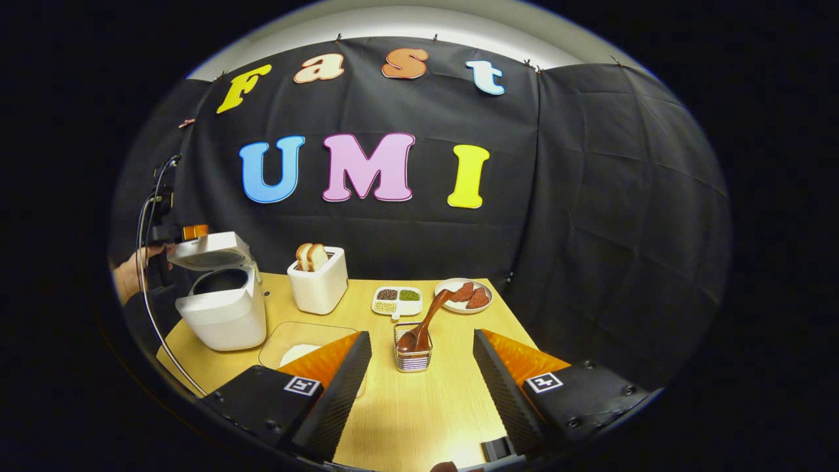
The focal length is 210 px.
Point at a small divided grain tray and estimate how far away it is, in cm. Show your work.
Location: (396, 301)
Endpoints: (371, 303), (423, 303)
Size in pixels = 423 − 371 = 52 px
Physical size ≈ 16.6 cm
Distance from the camera = focal length × physical size ÷ size in pixels = 210 × 16.6 ÷ 52 = 67.0 cm
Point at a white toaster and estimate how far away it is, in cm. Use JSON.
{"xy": [318, 282], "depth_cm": 52.3}
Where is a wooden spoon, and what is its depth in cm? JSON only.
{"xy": [429, 318], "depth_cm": 42.3}
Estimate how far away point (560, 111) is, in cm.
66.0
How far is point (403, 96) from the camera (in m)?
0.689
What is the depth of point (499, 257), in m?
0.988
